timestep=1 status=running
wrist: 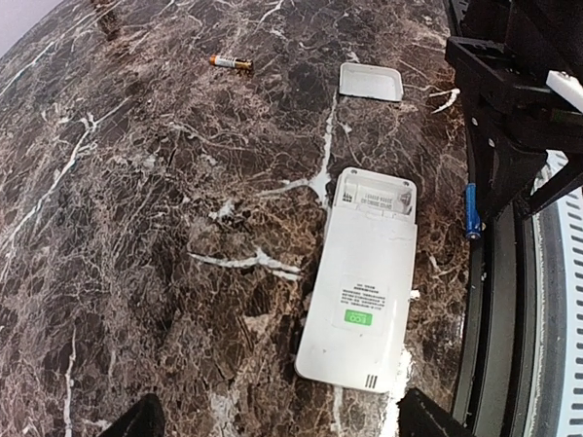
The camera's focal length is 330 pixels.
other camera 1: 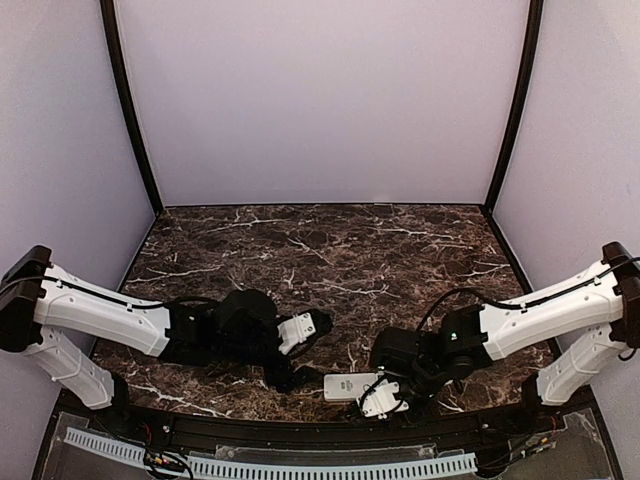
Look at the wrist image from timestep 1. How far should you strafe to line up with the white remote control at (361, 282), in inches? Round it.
2 inches to the right.

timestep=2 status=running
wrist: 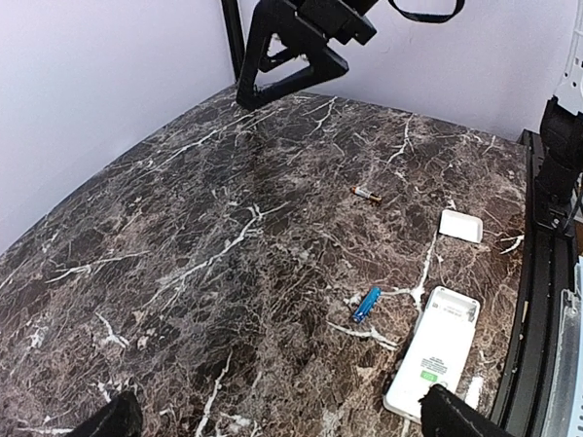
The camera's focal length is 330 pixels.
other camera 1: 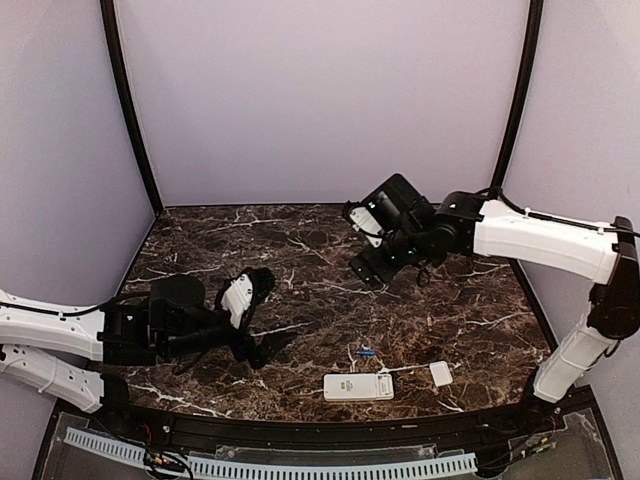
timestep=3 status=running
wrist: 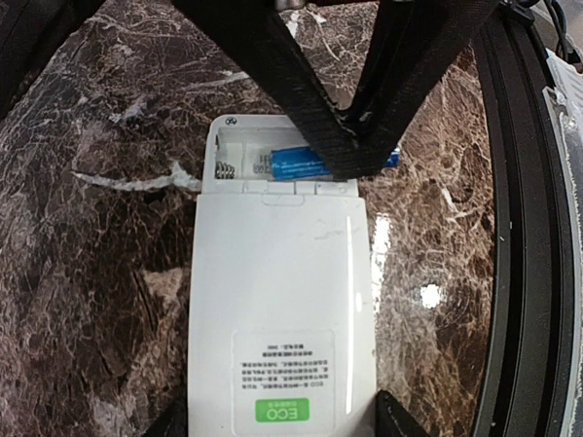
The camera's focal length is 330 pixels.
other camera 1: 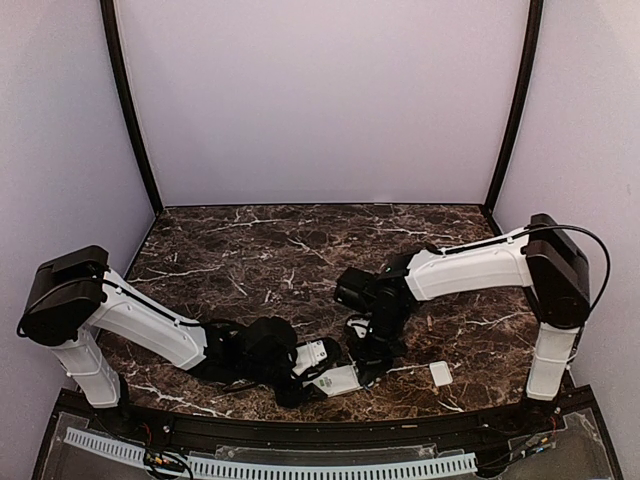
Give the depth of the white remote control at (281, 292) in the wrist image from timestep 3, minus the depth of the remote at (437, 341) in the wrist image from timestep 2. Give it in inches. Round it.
-7 inches.

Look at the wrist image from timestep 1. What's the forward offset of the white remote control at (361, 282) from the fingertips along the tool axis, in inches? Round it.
Around 4 inches.

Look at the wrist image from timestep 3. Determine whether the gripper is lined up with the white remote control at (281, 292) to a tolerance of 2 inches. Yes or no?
Yes.

